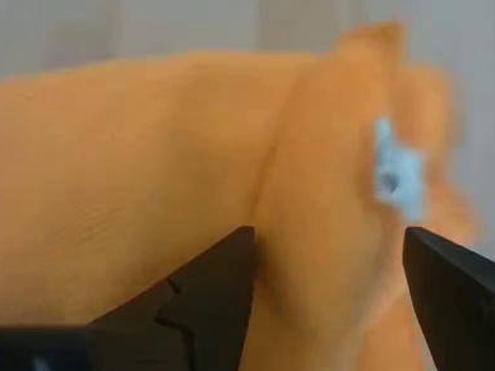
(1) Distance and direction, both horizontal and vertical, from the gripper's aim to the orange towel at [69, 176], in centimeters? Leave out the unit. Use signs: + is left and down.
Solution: 6.7, -1.7
